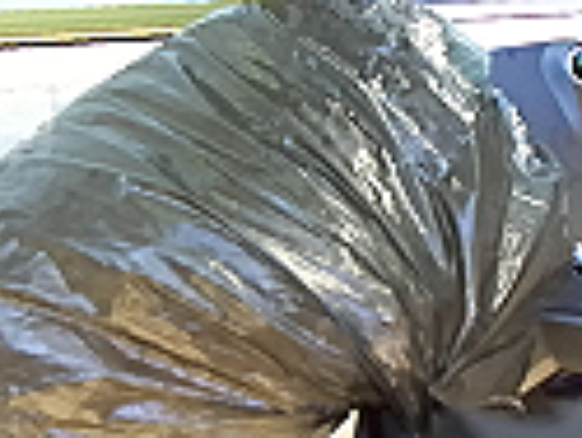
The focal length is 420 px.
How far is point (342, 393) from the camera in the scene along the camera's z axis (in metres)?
0.12

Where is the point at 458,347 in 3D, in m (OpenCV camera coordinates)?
(0.047, 0.036, 0.116)

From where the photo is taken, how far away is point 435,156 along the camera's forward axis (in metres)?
0.14

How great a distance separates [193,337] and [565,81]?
62.2cm

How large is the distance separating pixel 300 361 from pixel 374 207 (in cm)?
5.1

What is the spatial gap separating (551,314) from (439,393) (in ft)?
0.47

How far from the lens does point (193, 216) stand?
0.13 metres

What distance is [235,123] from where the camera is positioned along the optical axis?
141 millimetres

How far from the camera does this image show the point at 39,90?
743 millimetres

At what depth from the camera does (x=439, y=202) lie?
0.14 metres

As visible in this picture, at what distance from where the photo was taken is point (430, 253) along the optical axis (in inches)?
5.03

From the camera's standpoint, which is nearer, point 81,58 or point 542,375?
point 542,375

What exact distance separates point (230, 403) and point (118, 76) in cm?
11.8

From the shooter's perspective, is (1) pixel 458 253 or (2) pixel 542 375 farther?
(2) pixel 542 375

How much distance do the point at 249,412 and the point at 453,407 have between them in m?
0.06

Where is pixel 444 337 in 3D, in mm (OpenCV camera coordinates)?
(43, 33, 115)

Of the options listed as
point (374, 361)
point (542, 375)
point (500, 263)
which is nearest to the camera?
point (374, 361)

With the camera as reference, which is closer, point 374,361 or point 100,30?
point 374,361

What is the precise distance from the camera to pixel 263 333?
11.9 cm

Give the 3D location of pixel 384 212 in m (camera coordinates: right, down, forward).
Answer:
(0.029, -0.002, 0.131)

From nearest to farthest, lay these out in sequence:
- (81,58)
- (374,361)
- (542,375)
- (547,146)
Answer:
1. (374,361)
2. (542,375)
3. (547,146)
4. (81,58)

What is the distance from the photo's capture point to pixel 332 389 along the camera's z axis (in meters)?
0.12

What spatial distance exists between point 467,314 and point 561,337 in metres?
0.14
